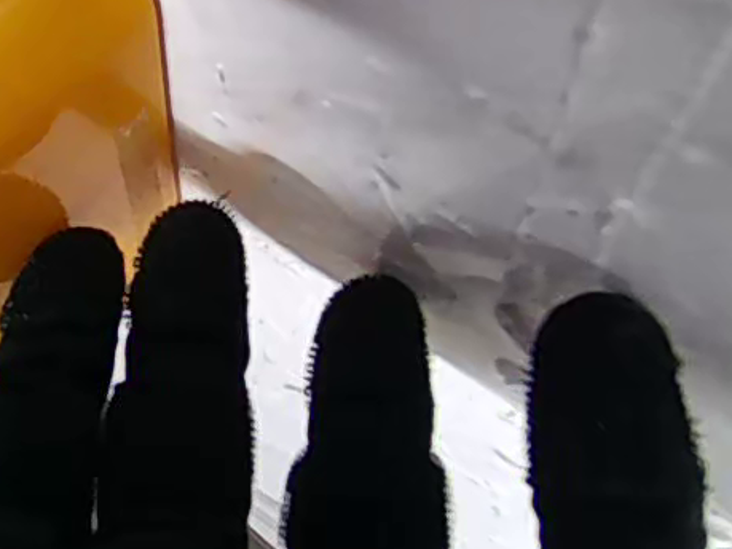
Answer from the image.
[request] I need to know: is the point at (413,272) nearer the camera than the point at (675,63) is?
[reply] No
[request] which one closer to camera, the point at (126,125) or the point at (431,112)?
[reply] The point at (431,112)
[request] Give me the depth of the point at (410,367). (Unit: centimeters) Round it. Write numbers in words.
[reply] Thirteen centimetres
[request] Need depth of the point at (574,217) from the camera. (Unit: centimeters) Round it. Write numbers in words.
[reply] Twelve centimetres
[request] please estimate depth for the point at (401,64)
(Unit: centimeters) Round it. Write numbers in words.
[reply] Twelve centimetres
